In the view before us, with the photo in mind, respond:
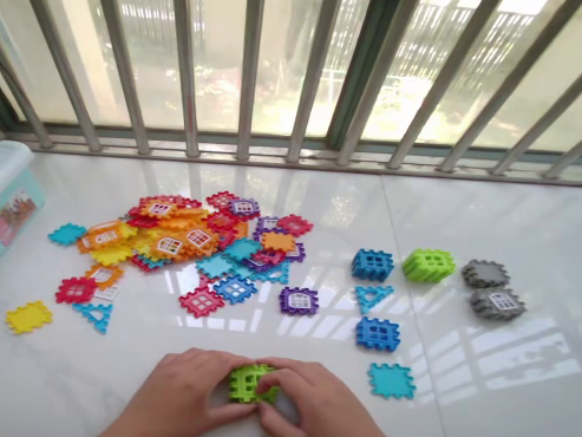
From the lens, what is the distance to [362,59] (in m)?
0.696

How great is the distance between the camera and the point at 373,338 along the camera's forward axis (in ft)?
1.515

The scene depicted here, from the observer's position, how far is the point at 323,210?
102.2 centimetres

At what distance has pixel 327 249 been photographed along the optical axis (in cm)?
112.8

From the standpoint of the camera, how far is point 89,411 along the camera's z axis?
1.063 feet

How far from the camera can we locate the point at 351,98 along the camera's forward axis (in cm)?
74.3

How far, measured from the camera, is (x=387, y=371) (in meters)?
0.433

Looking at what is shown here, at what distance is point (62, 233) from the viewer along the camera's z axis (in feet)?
1.781

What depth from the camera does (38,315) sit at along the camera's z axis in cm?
41.7
